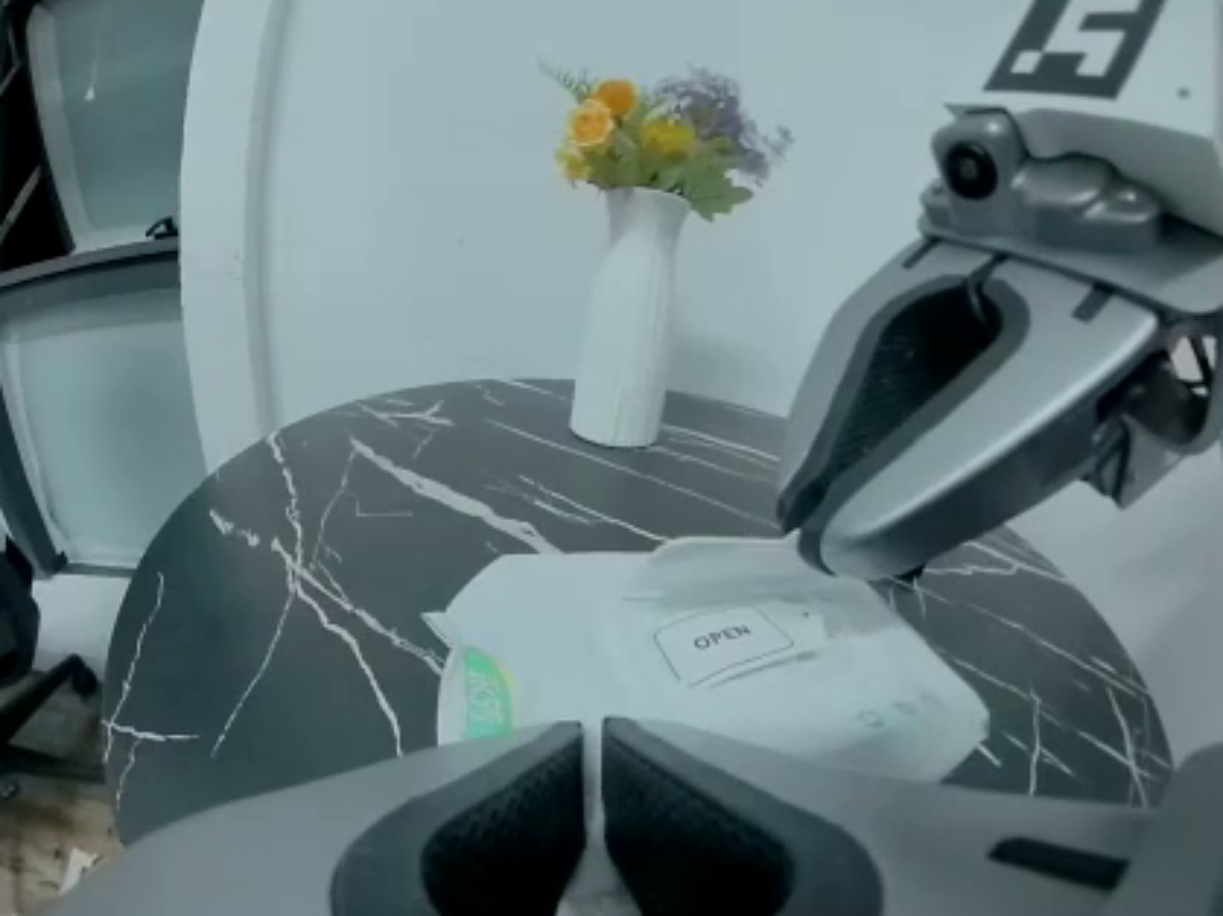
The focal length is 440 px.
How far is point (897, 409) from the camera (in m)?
0.132
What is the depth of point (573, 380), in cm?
69.6
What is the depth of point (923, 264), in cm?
11.2
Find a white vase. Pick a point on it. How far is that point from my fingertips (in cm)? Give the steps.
Where the fingertips would meet: at (623, 718), depth ≈ 11.0 cm
White vase: at (620, 386), depth ≈ 40.7 cm
Ahead = object depth − fingertip depth = 40.7 − 11.0 = 29.7 cm
Right of the fingertips ≈ 1.7 cm
Down from the fingertips ≈ -17.7 cm
Distance = √(ahead² + right² + down²) = √(29.7² + 1.7² + (-17.7)²) = 34.6 cm
